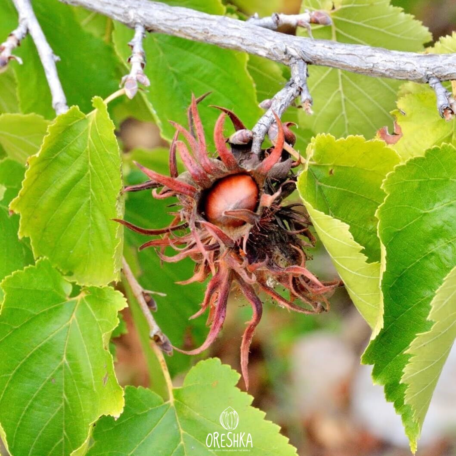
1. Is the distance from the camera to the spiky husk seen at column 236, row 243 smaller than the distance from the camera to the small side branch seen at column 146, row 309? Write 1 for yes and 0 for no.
1
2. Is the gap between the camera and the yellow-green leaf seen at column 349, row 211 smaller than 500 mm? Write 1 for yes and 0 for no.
1
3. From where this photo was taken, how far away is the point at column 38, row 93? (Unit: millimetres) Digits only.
336
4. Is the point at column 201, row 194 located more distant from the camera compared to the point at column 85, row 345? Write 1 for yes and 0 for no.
0
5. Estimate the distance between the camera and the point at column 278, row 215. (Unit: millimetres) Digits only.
230
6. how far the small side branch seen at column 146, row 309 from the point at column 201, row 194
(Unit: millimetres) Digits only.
75
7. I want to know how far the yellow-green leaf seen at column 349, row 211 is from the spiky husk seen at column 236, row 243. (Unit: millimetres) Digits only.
37
